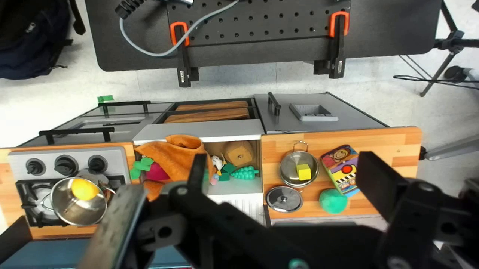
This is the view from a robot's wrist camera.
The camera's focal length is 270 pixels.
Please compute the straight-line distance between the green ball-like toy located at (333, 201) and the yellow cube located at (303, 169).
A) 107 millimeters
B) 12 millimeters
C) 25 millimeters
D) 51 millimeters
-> A
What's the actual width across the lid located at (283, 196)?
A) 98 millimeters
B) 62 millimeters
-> A
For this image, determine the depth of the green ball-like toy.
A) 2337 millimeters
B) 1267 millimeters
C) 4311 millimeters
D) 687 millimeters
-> D
